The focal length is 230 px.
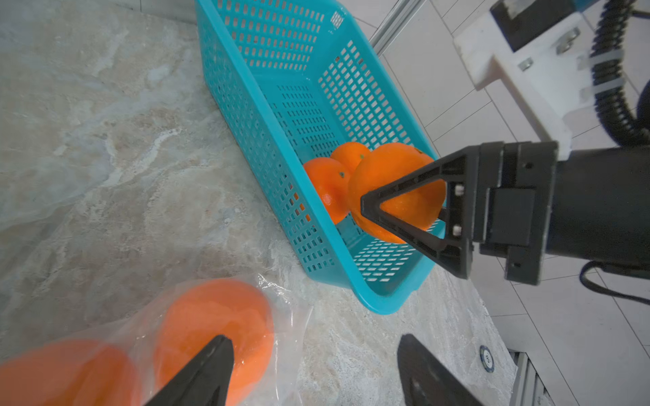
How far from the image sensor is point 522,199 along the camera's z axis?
115mm

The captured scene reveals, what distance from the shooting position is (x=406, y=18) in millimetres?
487

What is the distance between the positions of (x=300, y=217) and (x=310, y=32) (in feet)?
0.941

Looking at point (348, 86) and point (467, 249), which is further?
point (348, 86)

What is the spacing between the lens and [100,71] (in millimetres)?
222

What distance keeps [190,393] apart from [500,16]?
0.721ft

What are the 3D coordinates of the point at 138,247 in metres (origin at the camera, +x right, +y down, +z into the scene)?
(-0.149, 0.029, 0.188)

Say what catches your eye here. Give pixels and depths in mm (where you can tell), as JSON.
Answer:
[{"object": "desk", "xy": [105, 141], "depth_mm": 202}, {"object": "clear bag", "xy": [291, 309]}]

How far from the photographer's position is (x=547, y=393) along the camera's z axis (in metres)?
0.478

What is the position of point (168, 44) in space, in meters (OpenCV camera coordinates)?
(-0.181, -0.189, 0.275)

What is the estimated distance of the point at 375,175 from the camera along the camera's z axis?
0.611 ft

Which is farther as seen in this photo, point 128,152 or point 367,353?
point 367,353

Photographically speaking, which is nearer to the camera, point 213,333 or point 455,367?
point 213,333

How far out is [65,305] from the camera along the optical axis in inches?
6.07

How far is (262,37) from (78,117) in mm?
215

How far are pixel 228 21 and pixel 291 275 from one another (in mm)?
274

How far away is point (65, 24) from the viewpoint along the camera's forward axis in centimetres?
21.9

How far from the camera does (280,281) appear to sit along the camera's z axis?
0.244 meters
